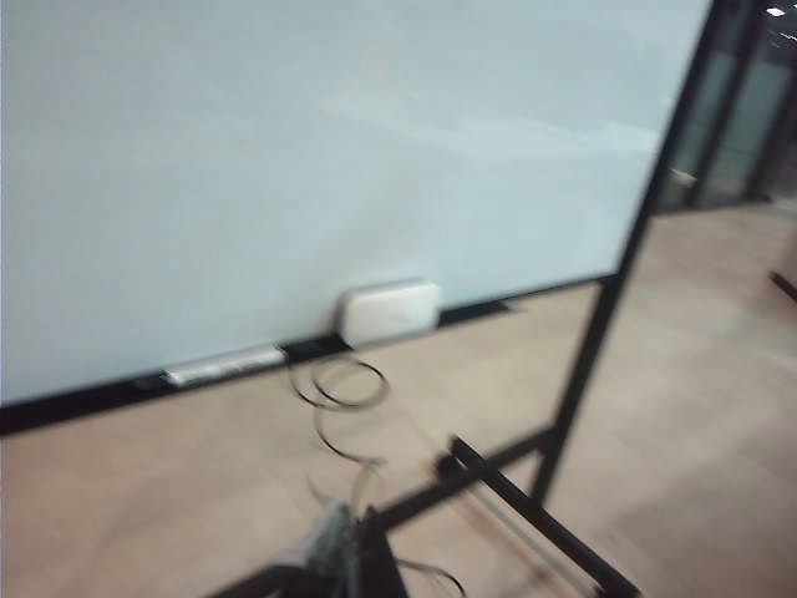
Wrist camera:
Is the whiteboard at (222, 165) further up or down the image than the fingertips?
up
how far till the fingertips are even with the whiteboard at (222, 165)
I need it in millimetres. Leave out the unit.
393
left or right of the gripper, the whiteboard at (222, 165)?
left
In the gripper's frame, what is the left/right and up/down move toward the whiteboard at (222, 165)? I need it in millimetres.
left by 147, down by 48
